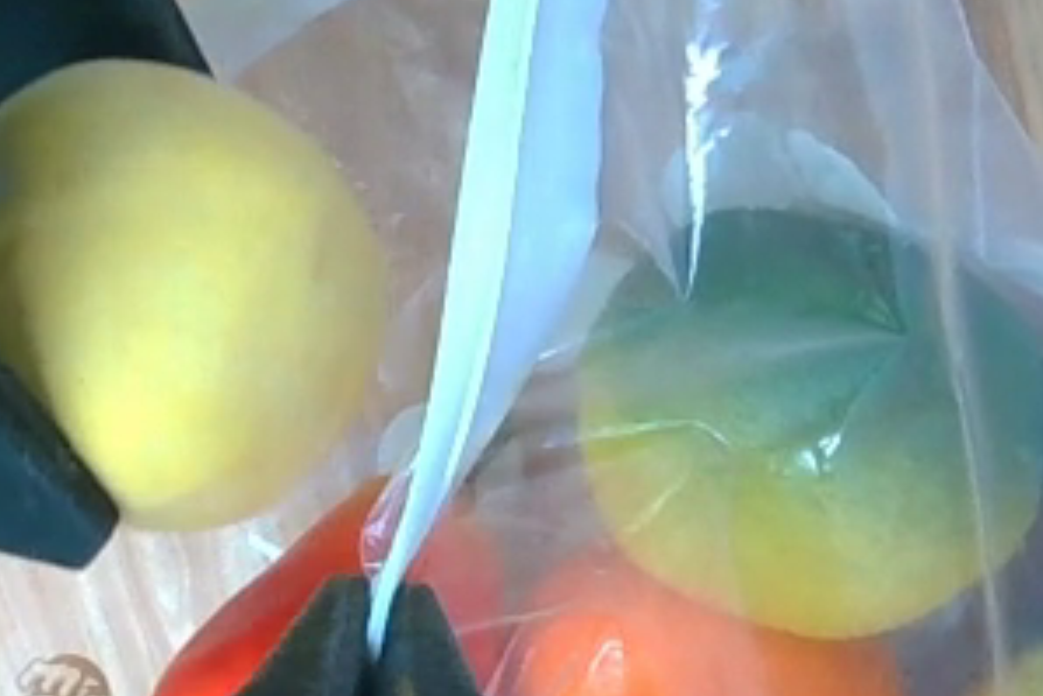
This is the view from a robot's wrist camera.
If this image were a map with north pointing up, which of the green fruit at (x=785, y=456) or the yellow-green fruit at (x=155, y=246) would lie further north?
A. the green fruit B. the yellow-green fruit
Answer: B.
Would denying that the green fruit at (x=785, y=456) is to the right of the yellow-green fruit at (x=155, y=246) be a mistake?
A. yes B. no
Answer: A.
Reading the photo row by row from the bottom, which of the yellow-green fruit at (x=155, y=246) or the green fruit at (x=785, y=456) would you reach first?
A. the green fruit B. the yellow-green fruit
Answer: A.
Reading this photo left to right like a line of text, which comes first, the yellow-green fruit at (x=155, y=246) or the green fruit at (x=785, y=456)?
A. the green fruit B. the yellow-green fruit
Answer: B.
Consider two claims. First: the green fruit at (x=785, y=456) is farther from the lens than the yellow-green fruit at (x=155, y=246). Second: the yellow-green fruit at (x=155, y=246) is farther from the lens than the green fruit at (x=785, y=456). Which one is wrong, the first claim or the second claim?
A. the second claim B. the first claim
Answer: A.
